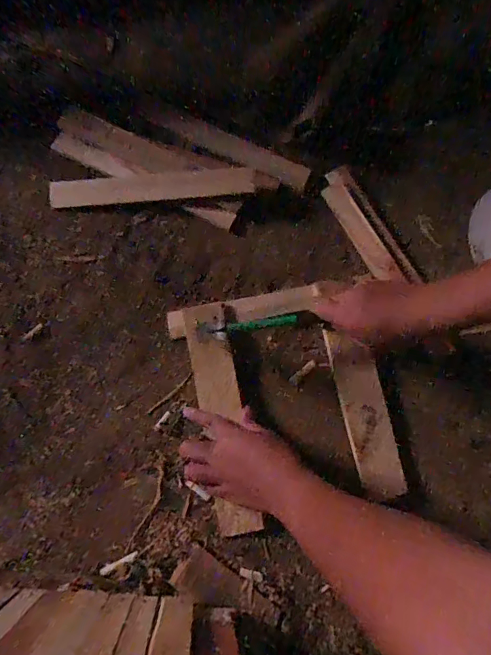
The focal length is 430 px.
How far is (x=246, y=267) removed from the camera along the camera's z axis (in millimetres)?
614

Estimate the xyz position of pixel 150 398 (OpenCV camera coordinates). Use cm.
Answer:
(-12.6, 9.3, 57.9)

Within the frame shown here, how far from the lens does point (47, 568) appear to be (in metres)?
0.502

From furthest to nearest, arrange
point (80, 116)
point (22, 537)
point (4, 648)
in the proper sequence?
point (80, 116) → point (22, 537) → point (4, 648)

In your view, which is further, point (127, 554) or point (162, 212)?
point (162, 212)

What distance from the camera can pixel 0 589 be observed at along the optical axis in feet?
1.594

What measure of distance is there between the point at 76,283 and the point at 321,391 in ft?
1.207

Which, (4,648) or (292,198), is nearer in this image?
(4,648)

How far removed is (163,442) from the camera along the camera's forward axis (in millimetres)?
568

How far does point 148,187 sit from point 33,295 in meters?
0.218

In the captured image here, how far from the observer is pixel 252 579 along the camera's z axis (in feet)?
1.721

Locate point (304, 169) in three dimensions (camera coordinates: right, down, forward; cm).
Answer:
(8.5, -22.8, 61.2)

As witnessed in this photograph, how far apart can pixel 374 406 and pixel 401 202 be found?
28.8 centimetres

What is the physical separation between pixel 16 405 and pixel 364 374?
45.7 centimetres

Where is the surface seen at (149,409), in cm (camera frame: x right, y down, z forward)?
(-12.6, 10.6, 57.6)

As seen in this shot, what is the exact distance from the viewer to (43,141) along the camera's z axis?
58.6cm

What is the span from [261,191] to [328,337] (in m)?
0.227

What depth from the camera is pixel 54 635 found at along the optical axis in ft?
1.240

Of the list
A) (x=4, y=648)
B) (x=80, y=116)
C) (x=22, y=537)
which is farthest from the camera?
(x=80, y=116)

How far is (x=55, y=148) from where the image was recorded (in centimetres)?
59.2

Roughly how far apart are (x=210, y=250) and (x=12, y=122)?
308 mm

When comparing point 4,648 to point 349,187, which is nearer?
point 4,648

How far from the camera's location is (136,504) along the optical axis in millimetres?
547
